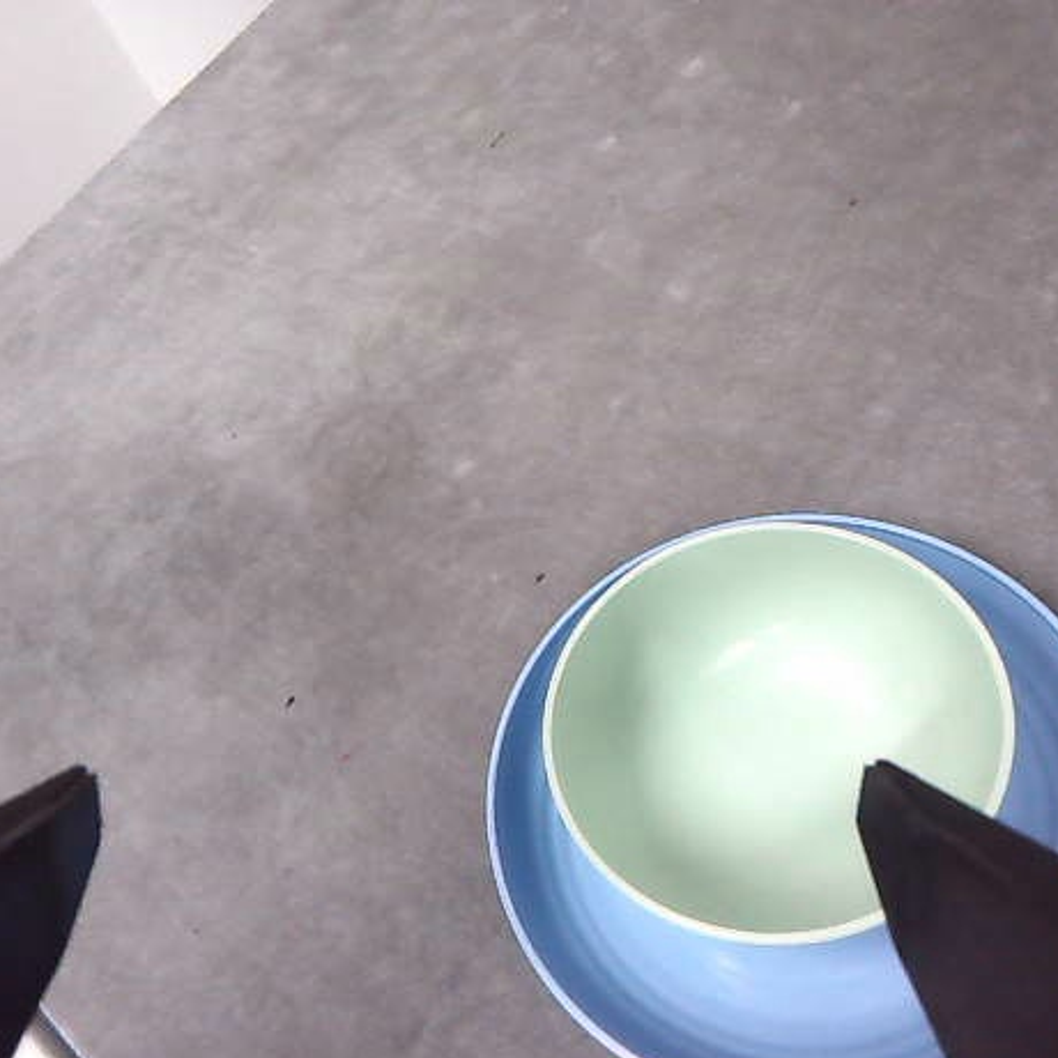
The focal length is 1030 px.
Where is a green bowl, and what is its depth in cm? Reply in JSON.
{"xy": [769, 656], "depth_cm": 37.8}
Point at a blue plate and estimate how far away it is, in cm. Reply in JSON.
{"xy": [723, 1022], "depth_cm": 31.8}
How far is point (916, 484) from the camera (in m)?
0.403
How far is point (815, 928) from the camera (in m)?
0.303
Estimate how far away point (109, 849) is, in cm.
44.5
